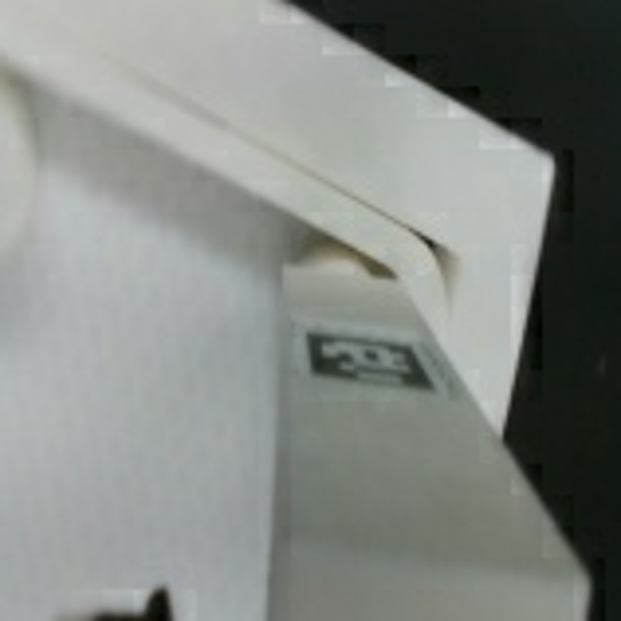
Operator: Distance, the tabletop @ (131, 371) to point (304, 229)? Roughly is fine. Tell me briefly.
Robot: Looks like 6 cm.
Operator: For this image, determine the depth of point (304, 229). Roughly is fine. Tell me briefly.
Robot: Estimated at 18 cm.
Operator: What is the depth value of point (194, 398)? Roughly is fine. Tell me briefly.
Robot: Maybe 19 cm.
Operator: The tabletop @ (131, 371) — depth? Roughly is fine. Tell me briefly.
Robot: Roughly 19 cm from the viewpoint.
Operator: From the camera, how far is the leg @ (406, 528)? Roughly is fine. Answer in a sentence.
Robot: The depth is 6 cm.
